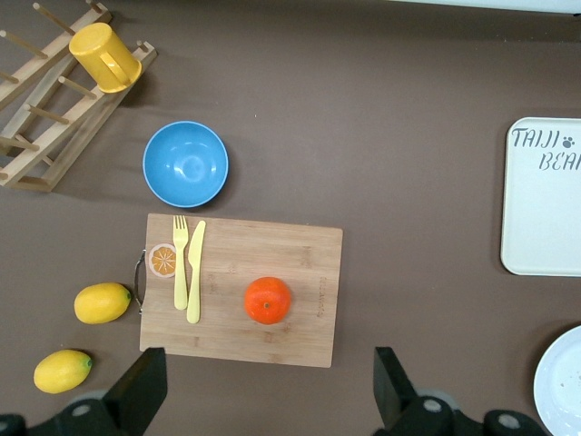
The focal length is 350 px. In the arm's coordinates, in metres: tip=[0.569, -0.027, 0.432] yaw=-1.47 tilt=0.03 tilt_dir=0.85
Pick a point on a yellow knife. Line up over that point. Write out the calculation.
Yellow knife: at (194, 254)
Going straight down, the gripper lands at: (293, 243)
Error right in the image ≈ -0.164 m
Error up in the image ≈ -0.016 m
Image right, in the arm's axes = (cos(yaw), sin(yaw)) = (cos(-1.47), sin(-1.47)) = (0.101, -0.995)
Image up, in the arm's axes = (-sin(yaw), cos(yaw)) = (0.995, 0.101)
Move = error right × image right + error up × image up = -0.164 × (0.101, -0.995) + (-0.016) × (0.995, 0.101) = (-0.032, 0.162) m
Goal = tip + move = (0.569, -0.027) + (-0.032, 0.162) = (0.537, 0.135) m
Distance to move = √((-0.032)² + 0.162²) = 0.165 m
Lined up already (within 0.02 m)? 0.165 ≥ 0.02, so no
